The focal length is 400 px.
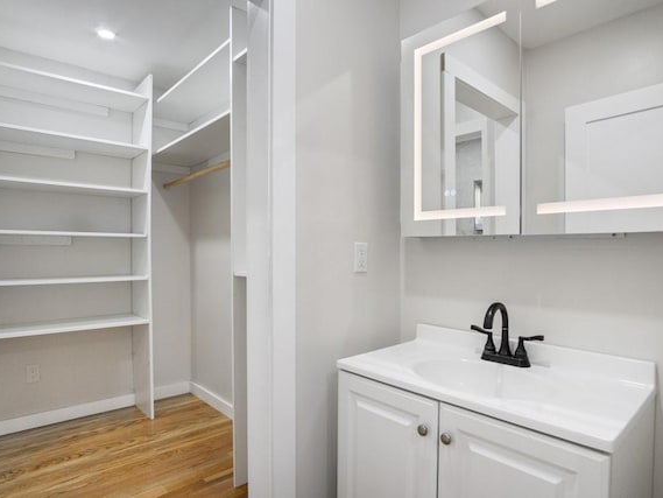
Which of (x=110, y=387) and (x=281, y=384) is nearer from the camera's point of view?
(x=281, y=384)

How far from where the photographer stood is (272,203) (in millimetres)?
1342

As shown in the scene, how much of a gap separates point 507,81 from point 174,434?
8.88 ft

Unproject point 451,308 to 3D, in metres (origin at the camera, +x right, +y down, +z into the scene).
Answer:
(0.49, 0.24, 1.63)

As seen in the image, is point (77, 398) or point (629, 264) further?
point (77, 398)

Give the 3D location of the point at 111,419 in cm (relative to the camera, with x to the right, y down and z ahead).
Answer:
(-157, 121, 285)

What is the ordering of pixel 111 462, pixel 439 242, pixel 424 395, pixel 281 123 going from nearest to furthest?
pixel 424 395
pixel 281 123
pixel 439 242
pixel 111 462

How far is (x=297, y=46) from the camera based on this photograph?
141cm

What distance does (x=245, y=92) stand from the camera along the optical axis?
1957mm

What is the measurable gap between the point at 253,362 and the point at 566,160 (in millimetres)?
1225

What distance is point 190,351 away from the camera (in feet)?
11.2

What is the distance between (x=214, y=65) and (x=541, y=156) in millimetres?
1819

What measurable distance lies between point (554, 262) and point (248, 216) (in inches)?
42.2

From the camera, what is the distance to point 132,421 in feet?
9.23

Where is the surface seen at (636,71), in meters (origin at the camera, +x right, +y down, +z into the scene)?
(0.85, -0.50, 1.13)

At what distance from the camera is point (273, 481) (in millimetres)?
1370

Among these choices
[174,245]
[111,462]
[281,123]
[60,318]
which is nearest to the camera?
[281,123]

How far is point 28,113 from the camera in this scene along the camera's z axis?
270cm

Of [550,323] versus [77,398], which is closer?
[550,323]

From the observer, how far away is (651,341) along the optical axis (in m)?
1.16

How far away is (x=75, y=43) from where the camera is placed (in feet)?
8.39

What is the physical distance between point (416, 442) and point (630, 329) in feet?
2.37

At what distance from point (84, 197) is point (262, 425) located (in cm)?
237
